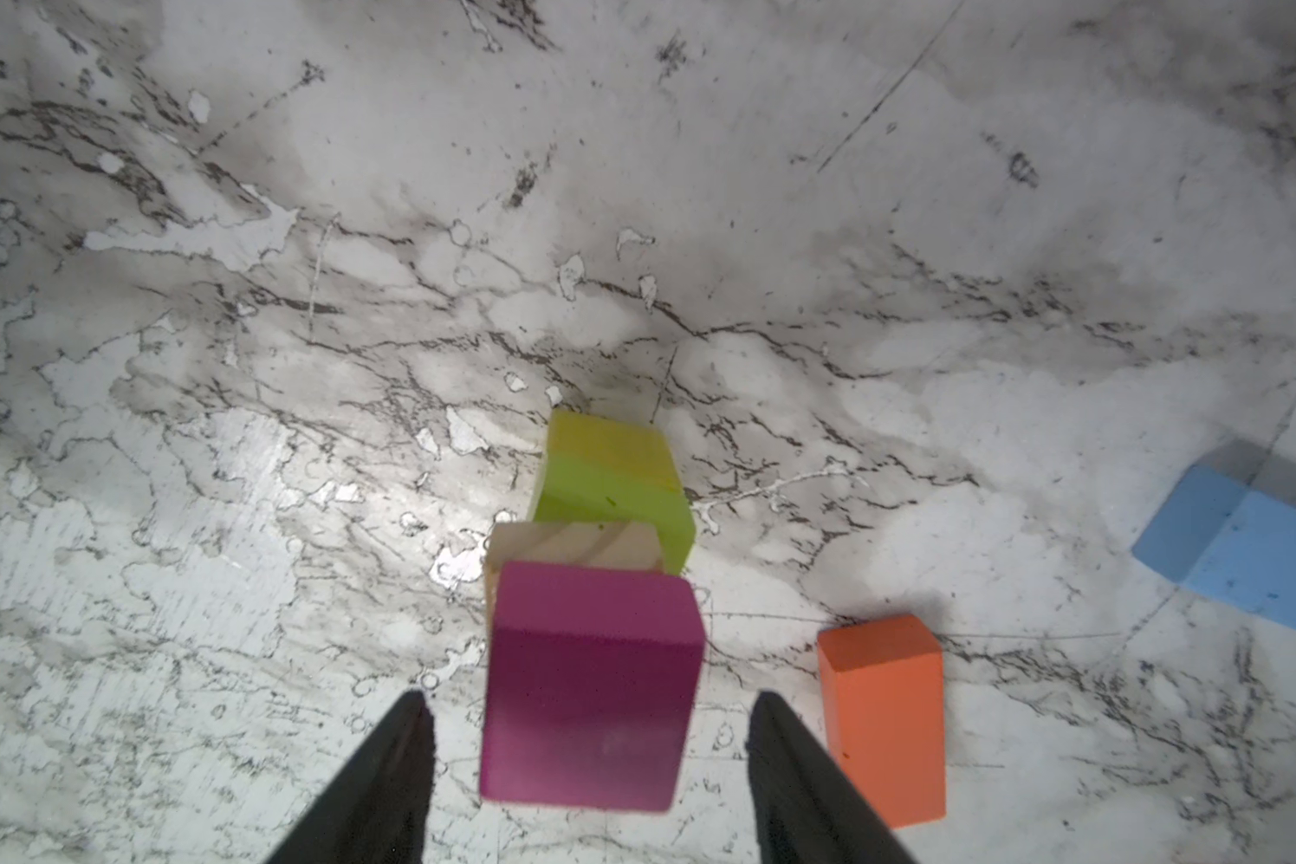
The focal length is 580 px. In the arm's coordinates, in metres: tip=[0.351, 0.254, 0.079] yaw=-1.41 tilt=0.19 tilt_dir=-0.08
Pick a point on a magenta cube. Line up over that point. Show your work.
Magenta cube: at (590, 698)
Spot straight below the gripper: (588, 727)
Error right in the image: about -0.001 m
Error up in the image: about 0.015 m
Image right, in the arm's axes = (cos(yaw), sin(yaw)) = (cos(-1.41), sin(-1.41)) = (0.160, -0.987)
Image up, in the arm's axes = (-sin(yaw), cos(yaw)) = (0.987, 0.160)
Move = error right * image right + error up * image up = -0.001 * (0.160, -0.987) + 0.015 * (0.987, 0.160) = (0.015, 0.003) m
Goal = tip + move = (0.351, 0.254) + (0.015, 0.003) = (0.366, 0.257) m
Distance to move = sqrt(0.015^2 + 0.003^2) = 0.015 m
Lined up before moving (within 0.02 m)? 0.015 < 0.02, so yes
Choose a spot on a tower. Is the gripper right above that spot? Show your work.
Tower: at (610, 490)
Spot straight below the gripper: (588, 727)
Error right in the image: about 0.005 m
Error up in the image: about 0.027 m
Image right, in the arm's axes = (cos(yaw), sin(yaw)) = (cos(-1.41), sin(-1.41)) = (0.160, -0.987)
Image up, in the arm's axes = (-sin(yaw), cos(yaw)) = (0.987, 0.160)
Move = error right * image right + error up * image up = 0.005 * (0.160, -0.987) + 0.027 * (0.987, 0.160) = (0.027, -0.001) m
Goal = tip + move = (0.351, 0.254) + (0.027, -0.001) = (0.378, 0.253) m
Distance to move = sqrt(0.027^2 + (-0.001)^2) = 0.027 m
Lined up (within 0.02 m)? 0.027 >= 0.02, so no
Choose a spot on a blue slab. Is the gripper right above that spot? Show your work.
Blue slab: at (1270, 561)
Spot straight below the gripper: (588, 727)
Error right in the image: about 0.180 m
Error up in the image: about -0.006 m (as if seen from straight overhead; perspective puts the point's pixel above the landing spot)
Image right, in the arm's axes = (cos(yaw), sin(yaw)) = (cos(-1.41), sin(-1.41)) = (0.160, -0.987)
Image up, in the arm's axes = (-sin(yaw), cos(yaw)) = (0.987, 0.160)
Move = error right * image right + error up * image up = 0.180 * (0.160, -0.987) + (-0.006) * (0.987, 0.160) = (0.023, -0.179) m
Goal = tip + move = (0.351, 0.254) + (0.023, -0.179) = (0.374, 0.075) m
Distance to move = sqrt(0.023^2 + (-0.179)^2) = 0.180 m
Lined up (within 0.02 m)? 0.180 >= 0.02, so no
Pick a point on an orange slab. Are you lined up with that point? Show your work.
Orange slab: at (884, 716)
Spot straight below the gripper: (588, 727)
Error right in the image: about 0.085 m
Error up in the image: about -0.050 m
Image right, in the arm's axes = (cos(yaw), sin(yaw)) = (cos(-1.41), sin(-1.41)) = (0.160, -0.987)
Image up, in the arm's axes = (-sin(yaw), cos(yaw)) = (0.987, 0.160)
Move = error right * image right + error up * image up = 0.085 * (0.160, -0.987) + (-0.050) * (0.987, 0.160) = (-0.036, -0.092) m
Goal = tip + move = (0.351, 0.254) + (-0.036, -0.092) = (0.315, 0.162) m
Distance to move = sqrt((-0.036)^2 + (-0.092)^2) = 0.099 m
Lined up (within 0.02 m)? 0.099 >= 0.02, so no
